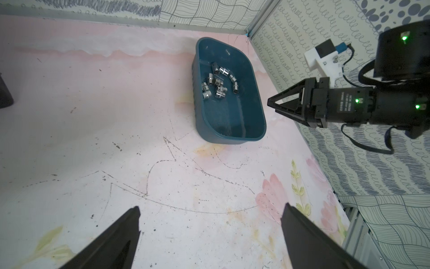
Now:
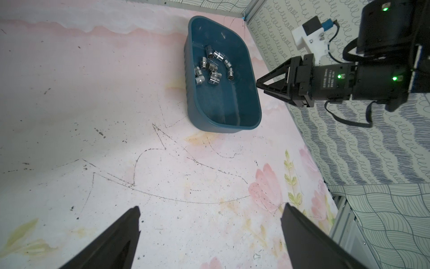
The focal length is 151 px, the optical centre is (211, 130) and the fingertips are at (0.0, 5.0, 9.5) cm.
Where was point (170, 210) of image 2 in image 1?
[180, 220]
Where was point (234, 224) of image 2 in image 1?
[242, 234]
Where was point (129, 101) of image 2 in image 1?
[143, 116]
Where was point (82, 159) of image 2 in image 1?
[101, 171]
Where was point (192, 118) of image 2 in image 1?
[199, 131]
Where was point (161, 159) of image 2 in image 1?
[171, 170]
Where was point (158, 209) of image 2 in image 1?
[169, 218]
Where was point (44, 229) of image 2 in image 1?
[68, 236]
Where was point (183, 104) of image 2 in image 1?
[191, 118]
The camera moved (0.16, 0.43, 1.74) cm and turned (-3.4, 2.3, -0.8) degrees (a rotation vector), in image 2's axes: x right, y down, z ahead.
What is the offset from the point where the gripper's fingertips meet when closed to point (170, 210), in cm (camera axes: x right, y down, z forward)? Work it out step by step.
Same point in image 1: (180, 220)
Lens distortion: small
Without the rotation = (180, 220) rotated by (3.4, -2.3, 0.8) degrees = (174, 209)
Disparity in x = 174 − 170 = 4 px, too small to triangulate
Depth ≈ 24.7 cm
Right of the camera ≈ -6.7 cm
Down from the camera ≈ 12.3 cm
Offset = (right, down, depth) − fingertips = (-6.7, 12.3, 24.7) − (0.0, 5.0, 9.5) = (-6.7, 7.3, 15.2) cm
Is that point where the fingertips would close? no
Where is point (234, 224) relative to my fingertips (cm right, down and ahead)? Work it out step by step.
Same point in image 1: (242, 234)
Lens distortion: small
Without the rotation = (242, 234) rotated by (3.4, -2.3, 0.8) degrees = (233, 221)
Disparity in y = 221 − 224 = -3 px, too small to triangulate
Depth ≈ 29.6 cm
Right of the camera ≈ 4.5 cm
Down from the camera ≈ 17.2 cm
Offset = (right, down, depth) − fingertips = (4.5, 17.2, 29.6) − (0.0, 5.0, 9.5) = (4.5, 12.2, 20.1) cm
Is that point where the fingertips would close? no
